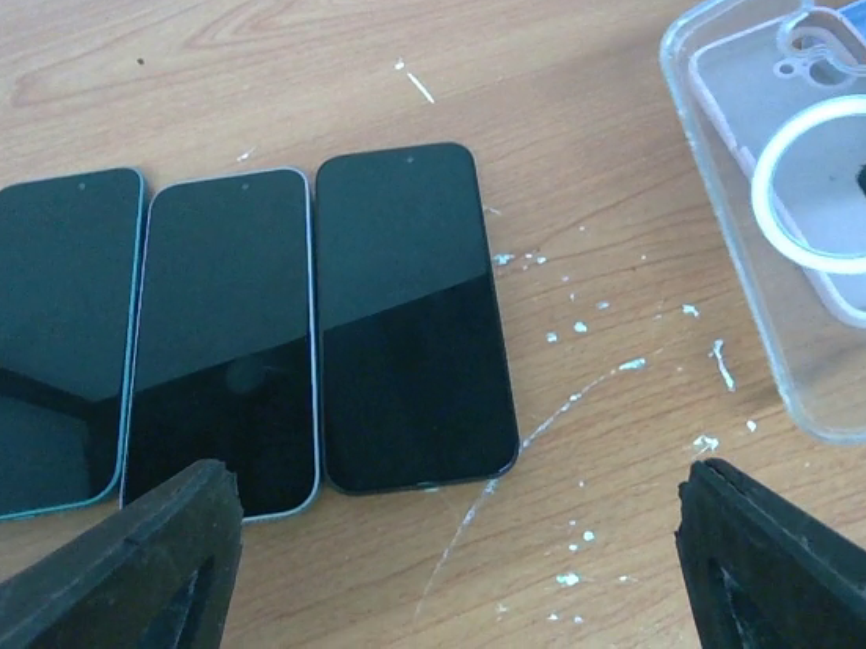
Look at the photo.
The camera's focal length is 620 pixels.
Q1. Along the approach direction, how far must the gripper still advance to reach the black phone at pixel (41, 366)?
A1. approx. 12.6 centimetres

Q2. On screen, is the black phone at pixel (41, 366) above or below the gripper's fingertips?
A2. above

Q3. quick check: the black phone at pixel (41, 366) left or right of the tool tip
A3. left

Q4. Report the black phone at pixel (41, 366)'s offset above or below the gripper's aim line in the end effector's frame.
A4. down 6.0 centimetres

